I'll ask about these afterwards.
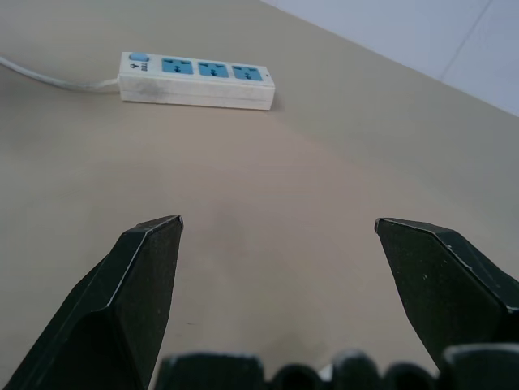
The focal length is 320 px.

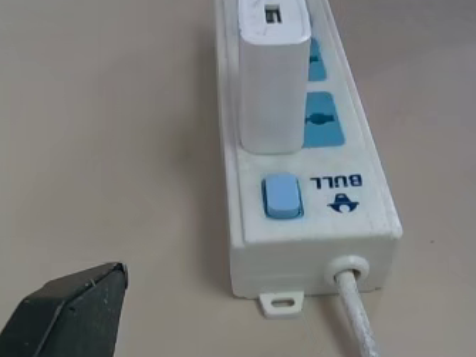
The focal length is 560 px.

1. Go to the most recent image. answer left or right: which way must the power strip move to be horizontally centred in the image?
Left.
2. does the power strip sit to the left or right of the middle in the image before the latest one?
Left.
